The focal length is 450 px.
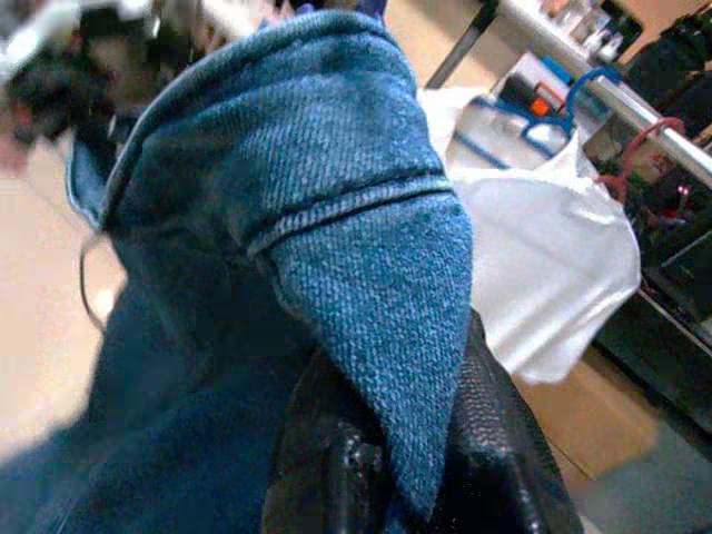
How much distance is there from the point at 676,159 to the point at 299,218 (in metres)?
0.553

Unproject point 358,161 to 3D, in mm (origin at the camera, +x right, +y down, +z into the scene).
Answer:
(0, -15, 68)

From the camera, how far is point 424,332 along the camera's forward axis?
61mm

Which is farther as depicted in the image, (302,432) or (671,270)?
(671,270)

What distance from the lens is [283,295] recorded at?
2.59 inches

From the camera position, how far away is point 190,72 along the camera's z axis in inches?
3.38

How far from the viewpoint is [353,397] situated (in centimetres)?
6.1

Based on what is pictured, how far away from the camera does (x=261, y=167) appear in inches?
2.80

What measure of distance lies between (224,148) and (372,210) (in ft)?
0.108

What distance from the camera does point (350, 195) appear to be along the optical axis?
0.216 ft

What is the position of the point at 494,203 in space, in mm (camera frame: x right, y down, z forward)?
(168, -72, 540)

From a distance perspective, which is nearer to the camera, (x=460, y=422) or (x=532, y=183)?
(x=460, y=422)

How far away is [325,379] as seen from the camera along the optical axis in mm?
64

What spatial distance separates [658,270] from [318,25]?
111.5 centimetres

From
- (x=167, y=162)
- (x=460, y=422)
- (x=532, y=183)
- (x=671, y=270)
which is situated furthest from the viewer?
(x=671, y=270)

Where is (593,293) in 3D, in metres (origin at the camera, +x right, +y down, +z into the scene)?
(0.307, 0.039, 0.575)

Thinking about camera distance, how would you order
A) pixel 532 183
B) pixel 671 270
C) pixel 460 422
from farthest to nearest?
pixel 671 270
pixel 532 183
pixel 460 422

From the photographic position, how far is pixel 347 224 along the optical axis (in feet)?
0.210

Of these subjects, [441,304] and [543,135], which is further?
[543,135]

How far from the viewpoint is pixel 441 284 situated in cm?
6.4

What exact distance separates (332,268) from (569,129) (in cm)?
59.1

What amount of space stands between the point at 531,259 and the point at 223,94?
0.544 metres
